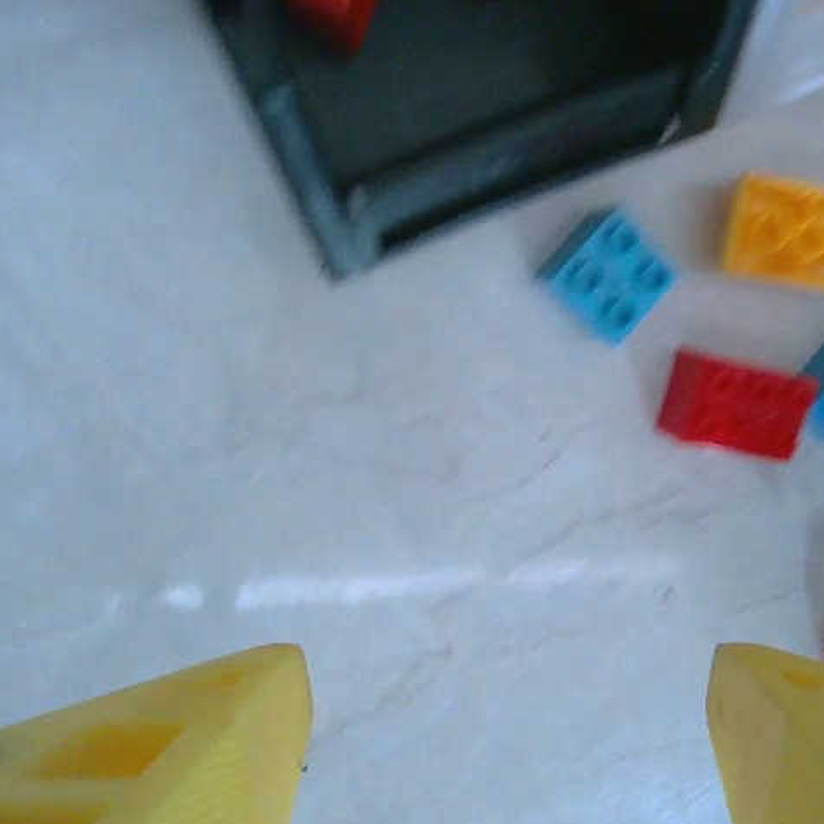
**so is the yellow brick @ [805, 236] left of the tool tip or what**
No.

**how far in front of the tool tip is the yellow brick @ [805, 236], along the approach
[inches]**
About 6.5 inches.

